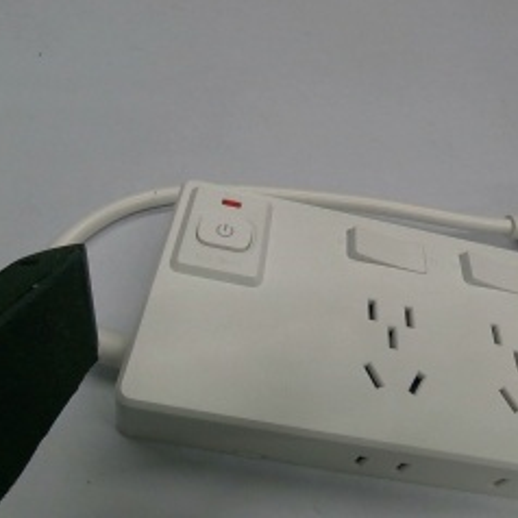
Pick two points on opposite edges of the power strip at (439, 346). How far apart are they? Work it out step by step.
Actual size ≈ 9.0 cm
Edges: (416, 483), (458, 240)
Size in pixels = √((458 - 416)² + (483 - 240)²) = 247 px
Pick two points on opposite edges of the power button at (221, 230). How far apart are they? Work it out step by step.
Actual size ≈ 1.8 cm
Edges: (198, 226), (251, 236)
Size in pixels = √((251 - 198)² + (236 - 226)²) = 54 px
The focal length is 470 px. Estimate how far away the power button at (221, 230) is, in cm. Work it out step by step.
Depth = focal length · actual size / size in pixels = 470 · 1.8 / 54 = 15.7 cm
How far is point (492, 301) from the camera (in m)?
0.170
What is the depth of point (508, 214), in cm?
24.3
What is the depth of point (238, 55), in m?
0.278
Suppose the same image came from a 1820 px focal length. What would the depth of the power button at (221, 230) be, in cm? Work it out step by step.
Depth = focal length · actual size / size in pixels = 1820 · 1.8 / 54 = 60.7 cm
